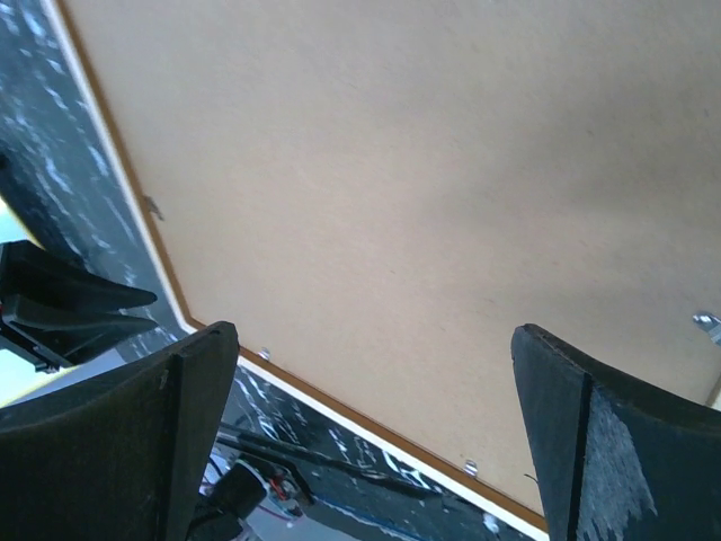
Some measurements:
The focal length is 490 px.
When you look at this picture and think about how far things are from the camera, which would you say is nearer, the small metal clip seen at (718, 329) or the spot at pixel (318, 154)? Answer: It's the small metal clip seen at (718, 329).
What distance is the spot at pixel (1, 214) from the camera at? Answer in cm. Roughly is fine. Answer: Its depth is about 64 centimetres.
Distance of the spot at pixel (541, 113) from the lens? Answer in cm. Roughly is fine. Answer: Somewhere near 18 centimetres.
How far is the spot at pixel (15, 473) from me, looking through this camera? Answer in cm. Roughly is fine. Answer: That's 7 centimetres.
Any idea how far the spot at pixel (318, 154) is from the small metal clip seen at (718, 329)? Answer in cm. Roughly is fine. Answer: I get 21 centimetres.
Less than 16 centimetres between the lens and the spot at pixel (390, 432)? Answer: No
